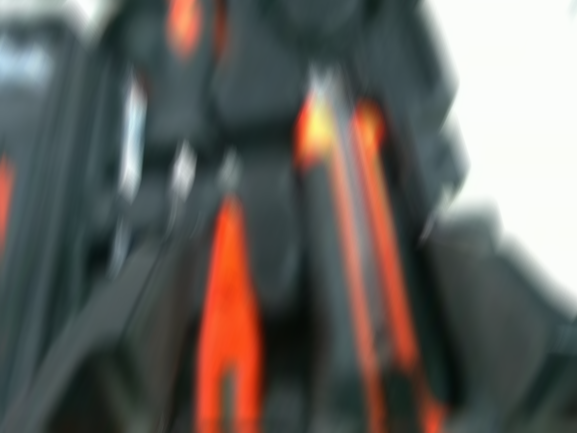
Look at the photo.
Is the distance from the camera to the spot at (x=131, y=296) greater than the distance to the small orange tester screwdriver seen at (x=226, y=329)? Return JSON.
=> {"answer": false}
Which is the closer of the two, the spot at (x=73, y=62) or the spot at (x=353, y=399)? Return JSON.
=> {"answer": "spot at (x=353, y=399)"}
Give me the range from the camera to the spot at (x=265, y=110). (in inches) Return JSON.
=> {"answer_in": 5.5}
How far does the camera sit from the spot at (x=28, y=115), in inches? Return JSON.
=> {"answer_in": 6.3}
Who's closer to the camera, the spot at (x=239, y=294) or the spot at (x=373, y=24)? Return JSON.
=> {"answer": "spot at (x=239, y=294)"}
